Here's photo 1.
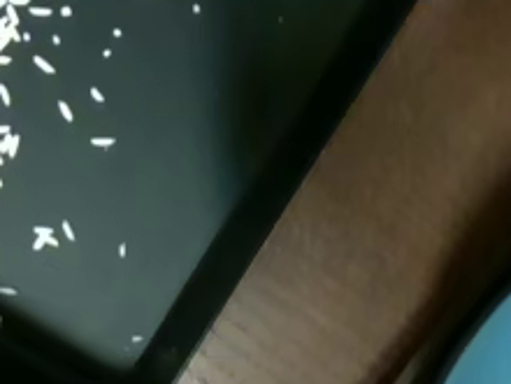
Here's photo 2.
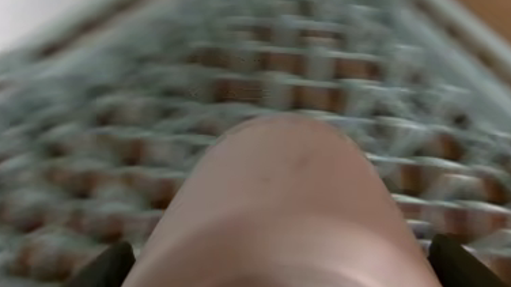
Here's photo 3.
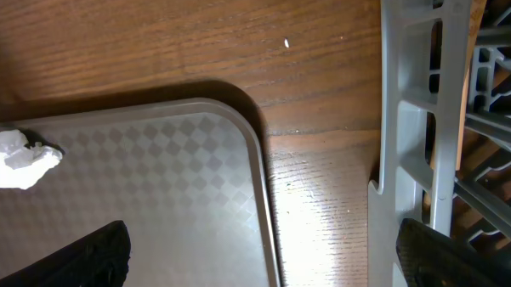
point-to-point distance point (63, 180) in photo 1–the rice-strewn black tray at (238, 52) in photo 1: 6.6 centimetres
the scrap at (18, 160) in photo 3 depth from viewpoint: 25.3 centimetres
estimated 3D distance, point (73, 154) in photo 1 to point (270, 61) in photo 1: 6.6 centimetres
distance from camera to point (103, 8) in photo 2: 45.7 centimetres
